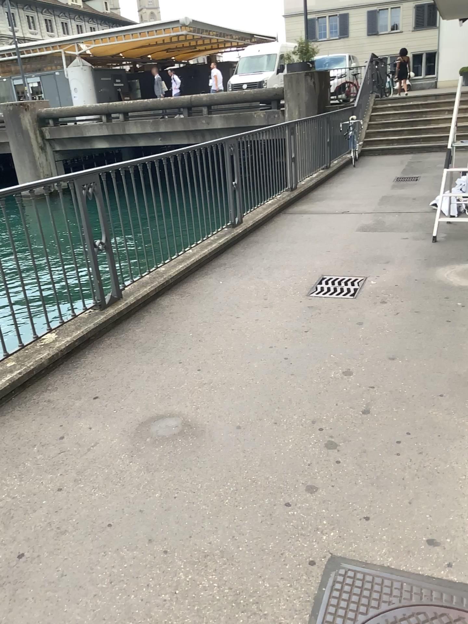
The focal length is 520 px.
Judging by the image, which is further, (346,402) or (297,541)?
(346,402)

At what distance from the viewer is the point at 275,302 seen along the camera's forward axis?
4.17m

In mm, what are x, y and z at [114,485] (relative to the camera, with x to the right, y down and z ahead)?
(-516, 785, 2264)

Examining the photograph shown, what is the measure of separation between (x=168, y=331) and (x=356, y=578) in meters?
2.35

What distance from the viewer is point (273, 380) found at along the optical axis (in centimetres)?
301

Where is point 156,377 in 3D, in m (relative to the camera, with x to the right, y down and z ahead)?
(-0.47, 0.44, 3.14)

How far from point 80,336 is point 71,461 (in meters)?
1.43

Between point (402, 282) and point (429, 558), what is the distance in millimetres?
2827

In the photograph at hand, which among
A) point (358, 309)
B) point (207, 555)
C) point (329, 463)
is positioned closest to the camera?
point (207, 555)

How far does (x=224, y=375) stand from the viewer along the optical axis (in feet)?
10.2

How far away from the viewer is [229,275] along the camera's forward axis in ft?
16.1

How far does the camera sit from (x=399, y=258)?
16.1 feet

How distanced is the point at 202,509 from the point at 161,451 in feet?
1.49

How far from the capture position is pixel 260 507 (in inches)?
81.6

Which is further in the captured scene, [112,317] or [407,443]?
[112,317]

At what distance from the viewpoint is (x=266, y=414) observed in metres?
2.68

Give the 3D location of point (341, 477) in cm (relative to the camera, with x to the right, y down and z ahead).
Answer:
(46, 73, 219)

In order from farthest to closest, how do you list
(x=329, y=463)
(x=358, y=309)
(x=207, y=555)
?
(x=358, y=309) > (x=329, y=463) > (x=207, y=555)

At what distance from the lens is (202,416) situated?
8.88 feet

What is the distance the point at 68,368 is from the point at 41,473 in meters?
1.05

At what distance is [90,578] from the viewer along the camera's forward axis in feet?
5.99

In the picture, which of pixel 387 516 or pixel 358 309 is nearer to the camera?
pixel 387 516

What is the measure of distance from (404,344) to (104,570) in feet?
7.23
